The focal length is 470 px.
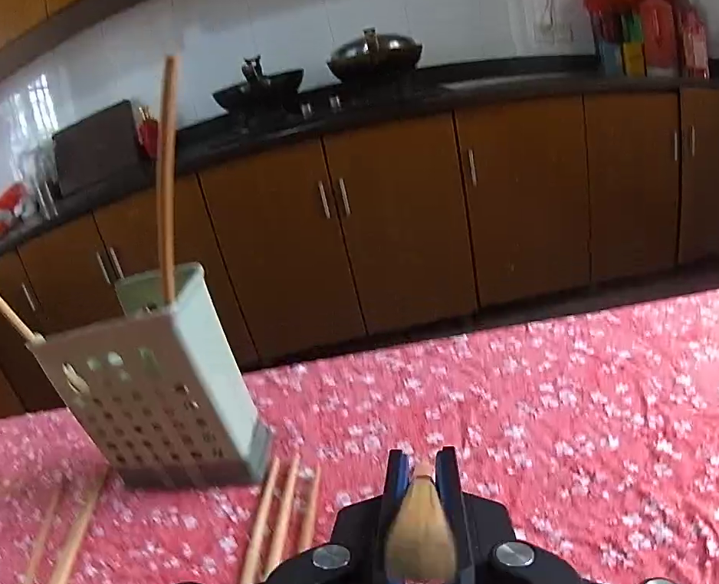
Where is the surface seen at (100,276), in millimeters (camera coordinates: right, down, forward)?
(-849, -72, 1387)

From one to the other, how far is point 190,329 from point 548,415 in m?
0.237

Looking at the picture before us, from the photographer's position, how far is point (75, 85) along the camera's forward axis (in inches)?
63.77

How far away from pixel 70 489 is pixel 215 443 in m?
0.177

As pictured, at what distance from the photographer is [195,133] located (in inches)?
67.89

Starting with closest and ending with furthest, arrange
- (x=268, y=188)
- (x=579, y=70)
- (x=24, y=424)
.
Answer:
(x=24, y=424), (x=268, y=188), (x=579, y=70)

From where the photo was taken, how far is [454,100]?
1.234m

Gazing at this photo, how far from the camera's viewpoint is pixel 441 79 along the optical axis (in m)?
1.703

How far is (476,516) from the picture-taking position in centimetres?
8.2

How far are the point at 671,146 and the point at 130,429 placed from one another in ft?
5.381

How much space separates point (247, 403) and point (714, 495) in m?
0.307

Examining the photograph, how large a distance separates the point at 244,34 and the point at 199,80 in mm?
247

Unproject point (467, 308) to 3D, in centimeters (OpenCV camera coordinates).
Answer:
(35.0, 5.2, 151.9)

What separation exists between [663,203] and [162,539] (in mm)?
1666

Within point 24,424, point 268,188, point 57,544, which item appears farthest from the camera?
point 268,188

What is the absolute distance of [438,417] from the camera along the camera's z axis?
1.059 feet

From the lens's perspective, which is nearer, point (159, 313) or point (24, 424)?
point (159, 313)

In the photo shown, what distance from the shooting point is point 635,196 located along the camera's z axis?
135.3 cm

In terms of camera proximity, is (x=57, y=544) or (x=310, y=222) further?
(x=310, y=222)

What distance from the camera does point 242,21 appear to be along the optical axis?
5.194 feet

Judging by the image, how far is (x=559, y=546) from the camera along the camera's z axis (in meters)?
0.205

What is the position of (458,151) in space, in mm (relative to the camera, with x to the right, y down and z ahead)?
(273, -407, 1296)

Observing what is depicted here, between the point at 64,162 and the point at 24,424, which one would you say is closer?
the point at 24,424
